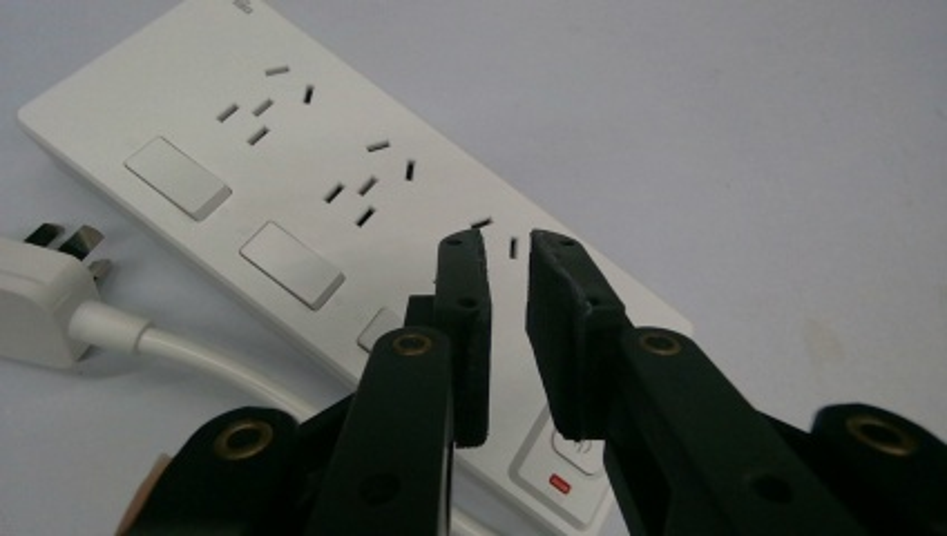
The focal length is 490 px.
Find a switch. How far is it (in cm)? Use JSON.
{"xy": [291, 264], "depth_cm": 14.5}
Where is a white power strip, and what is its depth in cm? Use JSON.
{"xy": [302, 202], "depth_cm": 15.4}
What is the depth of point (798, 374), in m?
0.203
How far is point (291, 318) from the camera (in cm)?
14.1
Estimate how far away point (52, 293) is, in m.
0.122
